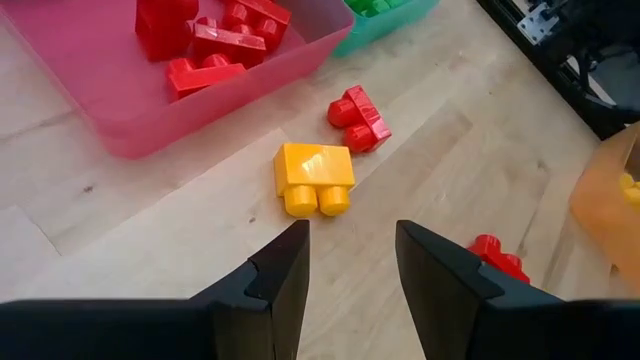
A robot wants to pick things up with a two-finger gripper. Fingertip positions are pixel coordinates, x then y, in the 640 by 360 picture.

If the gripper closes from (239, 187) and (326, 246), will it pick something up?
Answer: No

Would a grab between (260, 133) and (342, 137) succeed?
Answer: No

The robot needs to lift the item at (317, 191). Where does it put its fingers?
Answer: [[270, 153], [346, 213]]

